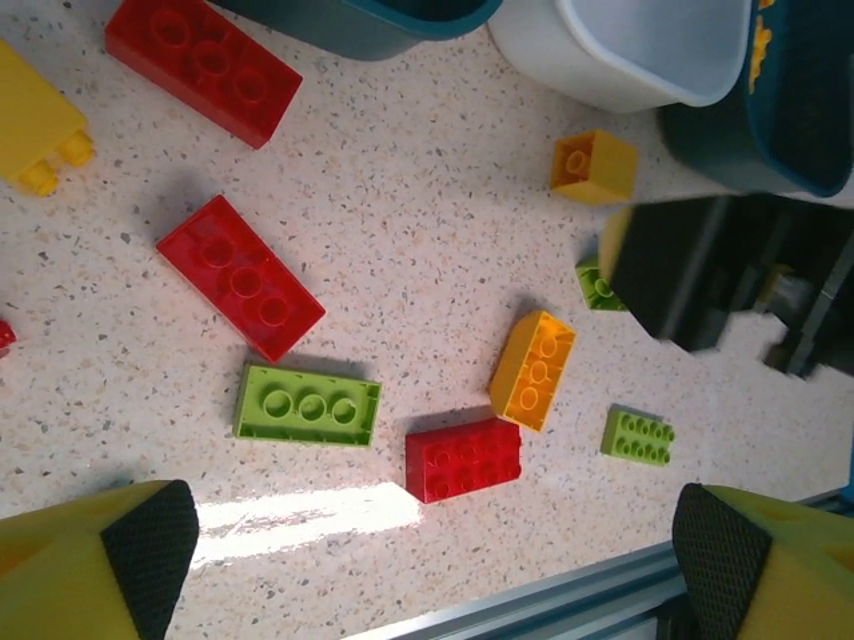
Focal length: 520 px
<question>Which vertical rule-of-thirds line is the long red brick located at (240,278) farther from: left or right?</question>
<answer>right</answer>
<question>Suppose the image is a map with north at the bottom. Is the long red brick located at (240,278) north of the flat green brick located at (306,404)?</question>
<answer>no</answer>
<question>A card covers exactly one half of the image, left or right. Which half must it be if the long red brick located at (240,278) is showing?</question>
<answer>right</answer>
